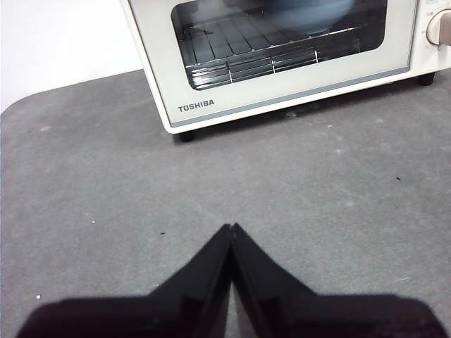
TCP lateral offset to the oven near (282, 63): 0.057 meters right
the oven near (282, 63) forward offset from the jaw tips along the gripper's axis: 0.257 meters
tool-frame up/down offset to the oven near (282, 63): 0.057 meters up
